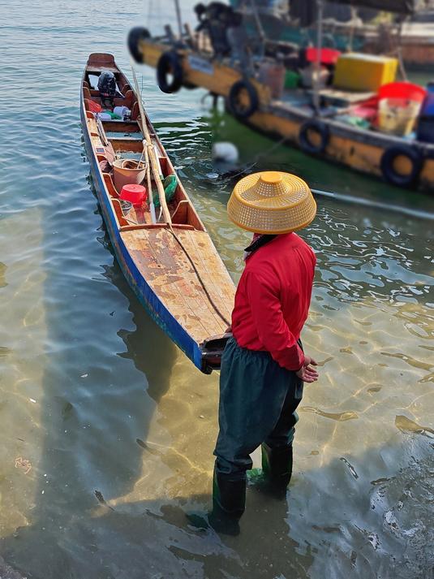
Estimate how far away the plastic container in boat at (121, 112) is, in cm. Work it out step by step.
Edge pixels: (113, 112), (131, 112)
True size ≈ 37.0 cm
Apparent size = 131 - 113 = 18 px
Focal length ≈ 500 px
Distance from the camera = focal length * true size / apparent size = 500 * 37.0 / 18 = 1027.8 cm
